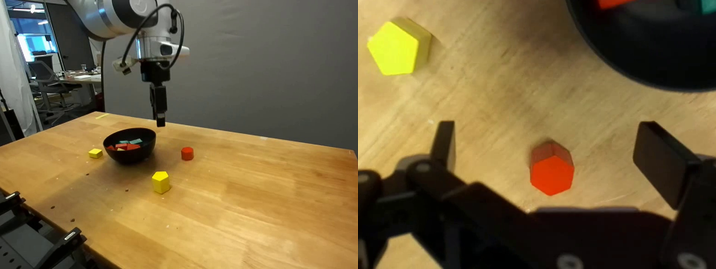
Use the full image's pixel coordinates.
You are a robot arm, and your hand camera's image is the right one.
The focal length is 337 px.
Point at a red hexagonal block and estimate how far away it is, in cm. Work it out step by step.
Position in the image: (552, 175)
Edges: (550, 139), (553, 194)
Span in the image = sqrt((553 - 550)**2 + (194 - 139)**2) = 55 px
Physical span ~ 4.9 cm
Distance from the camera = focal length * physical span / span in the image = 337 * 4.9 / 55 = 30.0 cm
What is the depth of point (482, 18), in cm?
27.8
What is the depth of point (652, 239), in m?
0.085
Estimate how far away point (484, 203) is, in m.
0.089
